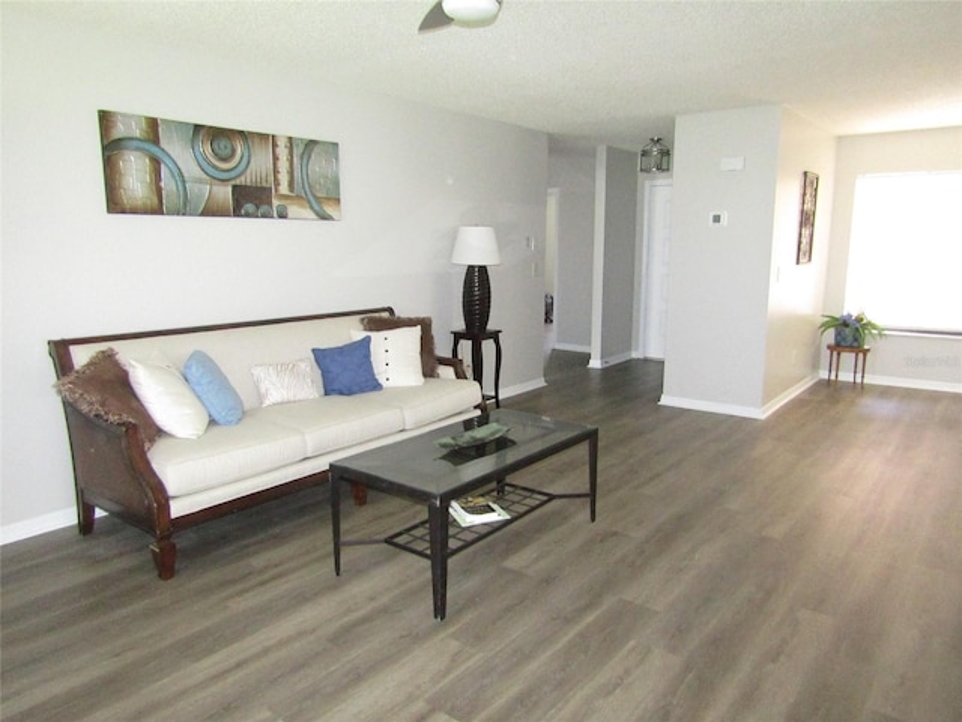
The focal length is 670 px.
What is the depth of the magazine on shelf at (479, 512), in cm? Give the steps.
Opposite edges: (450, 515), (502, 507)
True size ≈ 23.3 cm
Size in pixels = √((502 − 450)² + (515 − 507)²) = 53 px
Depth = focal length × true size / size in pixels = 670 × 23.3 / 53 = 294.5 cm
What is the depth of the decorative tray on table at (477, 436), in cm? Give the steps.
Opposite edges: (440, 447), (507, 426)
True size ≈ 32.2 cm
Size in pixels = √((507 − 440)² + (447 − 426)²) = 70 px
Depth = focal length × true size / size in pixels = 670 × 32.2 / 70 = 308.2 cm
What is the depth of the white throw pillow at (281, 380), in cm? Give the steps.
Opposite edges: (255, 386), (317, 376)
True size ≈ 35.1 cm
Size in pixels = √((317 − 255)² + (386 − 376)²) = 63 px
Depth = focal length × true size / size in pixels = 670 × 35.1 / 63 = 373.3 cm
